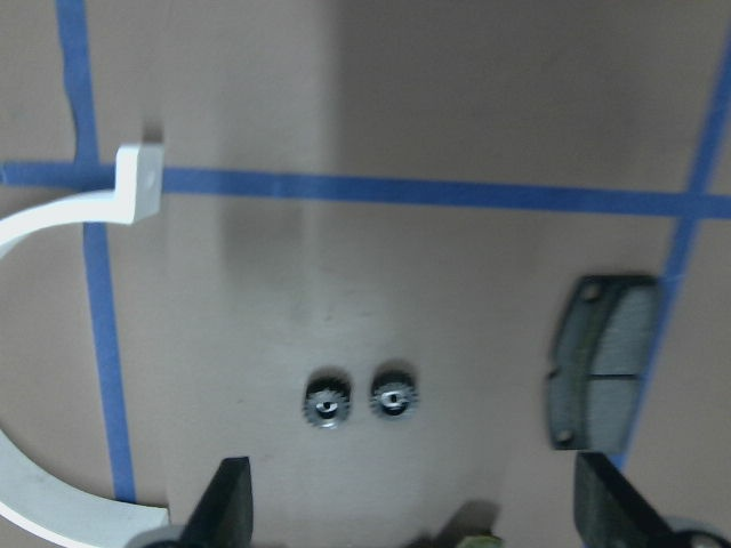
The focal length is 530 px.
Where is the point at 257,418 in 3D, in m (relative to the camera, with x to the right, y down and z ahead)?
(-0.052, 0.067, 0.248)

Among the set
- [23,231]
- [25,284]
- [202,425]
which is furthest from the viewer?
[202,425]

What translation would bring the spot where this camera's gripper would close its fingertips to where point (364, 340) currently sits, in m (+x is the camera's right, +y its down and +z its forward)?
(-0.014, -0.029, 0.076)

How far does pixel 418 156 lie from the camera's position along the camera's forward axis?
0.685 feet

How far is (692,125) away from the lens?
0.685 feet

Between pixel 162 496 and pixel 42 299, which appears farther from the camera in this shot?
pixel 162 496

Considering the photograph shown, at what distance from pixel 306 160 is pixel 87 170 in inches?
3.34

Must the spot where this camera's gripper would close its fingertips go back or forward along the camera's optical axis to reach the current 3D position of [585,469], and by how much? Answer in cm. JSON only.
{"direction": "back", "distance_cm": 2.3}

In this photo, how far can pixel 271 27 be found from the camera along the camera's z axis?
190 mm

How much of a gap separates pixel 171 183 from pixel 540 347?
0.569 feet

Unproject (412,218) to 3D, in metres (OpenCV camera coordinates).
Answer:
(0.018, -0.024, 0.217)

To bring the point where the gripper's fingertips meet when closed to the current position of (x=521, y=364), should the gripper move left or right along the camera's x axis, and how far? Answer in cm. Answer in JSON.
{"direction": "right", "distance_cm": 5.8}

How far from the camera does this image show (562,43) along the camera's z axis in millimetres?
196

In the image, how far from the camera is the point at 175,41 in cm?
19.0

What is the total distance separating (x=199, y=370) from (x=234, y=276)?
0.159ft

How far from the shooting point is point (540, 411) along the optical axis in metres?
0.25

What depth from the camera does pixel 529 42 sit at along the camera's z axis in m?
0.20

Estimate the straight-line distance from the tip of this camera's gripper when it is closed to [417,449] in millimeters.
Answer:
103

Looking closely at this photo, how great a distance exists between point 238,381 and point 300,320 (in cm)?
4.2

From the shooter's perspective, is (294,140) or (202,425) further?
(202,425)

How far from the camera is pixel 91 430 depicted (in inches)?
9.69

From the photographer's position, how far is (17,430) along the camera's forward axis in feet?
0.80

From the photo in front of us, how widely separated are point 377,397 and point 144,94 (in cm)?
15.4

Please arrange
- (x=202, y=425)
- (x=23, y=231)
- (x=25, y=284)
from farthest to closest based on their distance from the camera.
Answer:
(x=202, y=425)
(x=25, y=284)
(x=23, y=231)

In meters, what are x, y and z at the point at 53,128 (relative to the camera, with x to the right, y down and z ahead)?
(-0.119, -0.056, 0.199)

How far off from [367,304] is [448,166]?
6.7cm

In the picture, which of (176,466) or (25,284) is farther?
(176,466)
